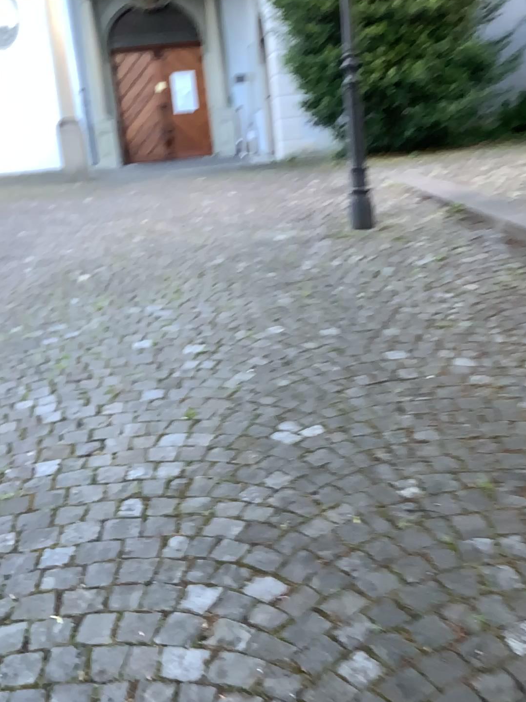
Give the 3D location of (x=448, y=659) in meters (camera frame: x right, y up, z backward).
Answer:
(0.40, -0.66, -1.72)

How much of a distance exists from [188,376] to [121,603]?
4.72ft

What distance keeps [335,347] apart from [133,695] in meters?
2.05

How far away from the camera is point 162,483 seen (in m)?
2.52

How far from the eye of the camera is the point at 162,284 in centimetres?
475

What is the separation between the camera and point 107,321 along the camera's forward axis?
416 cm

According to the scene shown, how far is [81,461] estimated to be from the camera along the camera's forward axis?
271cm

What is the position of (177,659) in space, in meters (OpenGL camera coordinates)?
(-0.19, -0.69, -1.79)

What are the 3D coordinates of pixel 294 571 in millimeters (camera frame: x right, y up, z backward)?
(81, -566, -2047)

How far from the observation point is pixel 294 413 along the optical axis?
9.57 ft

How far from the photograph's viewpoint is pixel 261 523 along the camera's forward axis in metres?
2.27

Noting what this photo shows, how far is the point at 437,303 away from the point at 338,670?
101 inches

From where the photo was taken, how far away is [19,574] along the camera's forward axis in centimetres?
214

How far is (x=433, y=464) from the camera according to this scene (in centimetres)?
249

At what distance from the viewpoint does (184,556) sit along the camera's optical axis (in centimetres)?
215

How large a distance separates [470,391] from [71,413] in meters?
1.55

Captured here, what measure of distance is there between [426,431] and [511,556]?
728 millimetres
